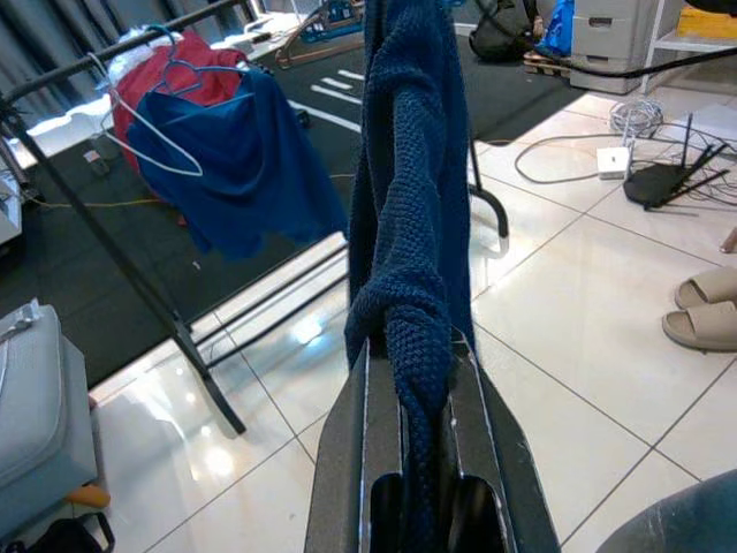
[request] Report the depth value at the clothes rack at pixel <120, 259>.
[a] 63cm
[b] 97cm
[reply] [b]
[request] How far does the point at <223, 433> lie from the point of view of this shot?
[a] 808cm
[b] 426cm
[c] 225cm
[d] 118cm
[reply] [d]
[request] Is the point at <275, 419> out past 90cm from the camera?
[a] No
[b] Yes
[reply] [b]
